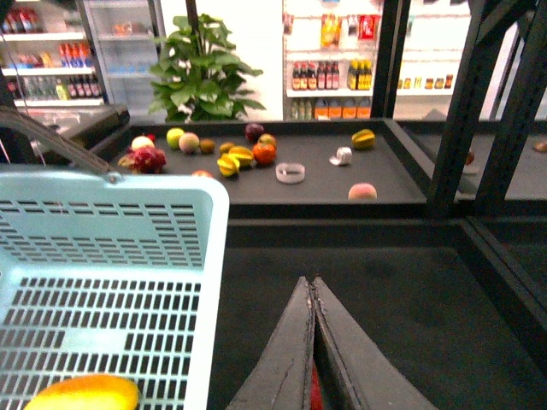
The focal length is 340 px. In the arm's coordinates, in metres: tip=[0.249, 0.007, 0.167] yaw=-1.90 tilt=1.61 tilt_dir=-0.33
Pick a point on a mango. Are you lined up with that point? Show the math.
Mango: pixel (85, 392)
Spot straight below the gripper: below the image
Error right in the image ≈ -0.231 m
Error up in the image ≈ 0.163 m
Image right, in the arm's axes = (cos(yaw), sin(yaw)) = (cos(-1.90), sin(-1.90)) = (-0.323, -0.946)
Image up, in the arm's axes = (-sin(yaw), cos(yaw)) = (0.946, -0.323)
Move = error right · image right + error up · image up = -0.231 · (-0.323, -0.946) + 0.163 · (0.946, -0.323) = (0.229, 0.166) m
Target = tip + move = (0.249, 0.007) + (0.229, 0.166) = (0.478, 0.173) m
Length of the move = √(0.229² + 0.166²) = 0.283 m
Lined up (within 0.02 m)? 0.283 ≥ 0.02, so no
